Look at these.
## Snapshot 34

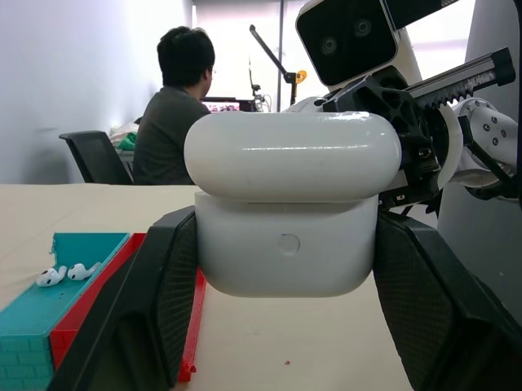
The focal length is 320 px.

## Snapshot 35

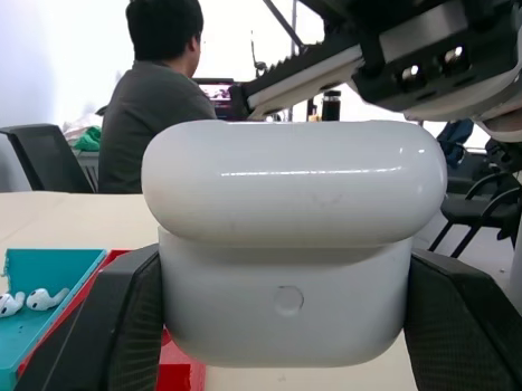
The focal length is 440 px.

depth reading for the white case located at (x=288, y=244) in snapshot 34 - 8.4 centimetres
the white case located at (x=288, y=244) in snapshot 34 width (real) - 5.0 centimetres
